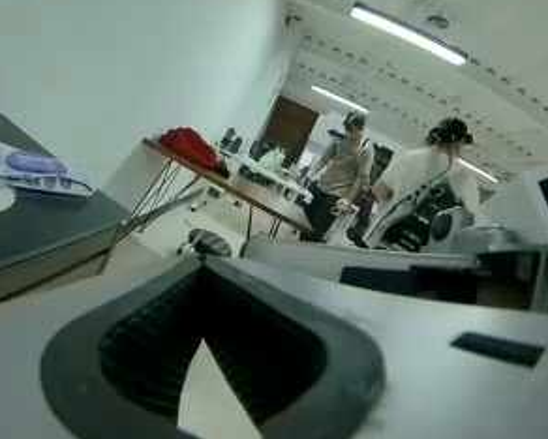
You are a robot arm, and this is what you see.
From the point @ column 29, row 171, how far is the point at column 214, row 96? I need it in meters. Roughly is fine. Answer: 2.0 metres
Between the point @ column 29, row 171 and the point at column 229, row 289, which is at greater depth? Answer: the point @ column 29, row 171
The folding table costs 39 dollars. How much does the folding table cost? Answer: The folding table costs 39 dollars.
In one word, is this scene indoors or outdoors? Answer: Indoors
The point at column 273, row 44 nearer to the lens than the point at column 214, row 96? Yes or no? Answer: no
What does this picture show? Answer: A tilted wide-angle view of a bright room where two people wearing headgear stand near tables holding various items, including something red.
